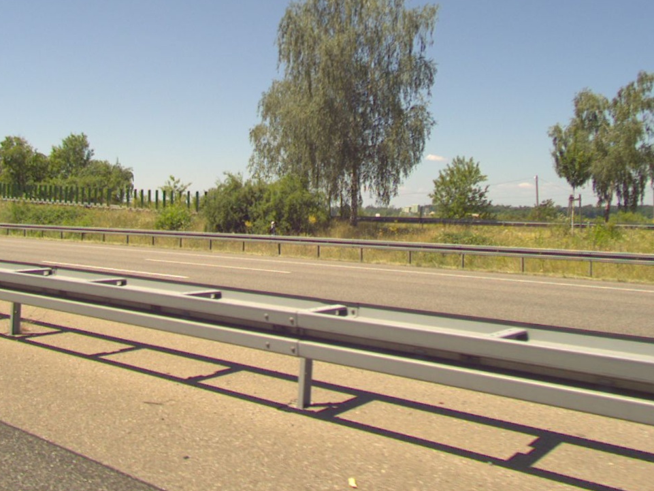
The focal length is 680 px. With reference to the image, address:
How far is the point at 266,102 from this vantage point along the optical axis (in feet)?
142

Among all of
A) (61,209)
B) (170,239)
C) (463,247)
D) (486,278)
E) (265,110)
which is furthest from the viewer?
(61,209)

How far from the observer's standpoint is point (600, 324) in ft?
35.2

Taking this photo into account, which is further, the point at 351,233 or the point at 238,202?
the point at 238,202

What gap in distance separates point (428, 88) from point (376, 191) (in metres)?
5.97

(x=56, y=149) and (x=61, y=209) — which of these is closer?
(x=61, y=209)

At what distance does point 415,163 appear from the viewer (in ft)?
114

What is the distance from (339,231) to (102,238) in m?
14.2

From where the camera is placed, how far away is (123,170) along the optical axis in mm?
61026

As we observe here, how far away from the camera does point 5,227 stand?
40.2 m

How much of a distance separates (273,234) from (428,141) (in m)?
9.52

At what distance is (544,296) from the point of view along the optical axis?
49.3 ft

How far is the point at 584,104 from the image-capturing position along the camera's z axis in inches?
1679

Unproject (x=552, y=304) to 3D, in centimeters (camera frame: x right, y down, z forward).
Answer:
(410, 103, 1329)

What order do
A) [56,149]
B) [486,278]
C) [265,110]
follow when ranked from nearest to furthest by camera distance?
[486,278], [265,110], [56,149]

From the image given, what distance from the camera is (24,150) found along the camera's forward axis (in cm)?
6544

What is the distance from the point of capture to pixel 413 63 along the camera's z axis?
33575 millimetres

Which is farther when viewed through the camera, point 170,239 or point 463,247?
point 170,239

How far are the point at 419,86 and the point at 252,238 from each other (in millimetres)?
12171

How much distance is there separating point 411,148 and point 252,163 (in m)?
14.9

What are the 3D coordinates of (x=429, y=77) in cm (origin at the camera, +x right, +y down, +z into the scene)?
(520, -837, 3510)

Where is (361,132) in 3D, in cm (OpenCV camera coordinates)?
(164, -538, 3339)

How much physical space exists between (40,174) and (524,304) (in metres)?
59.7
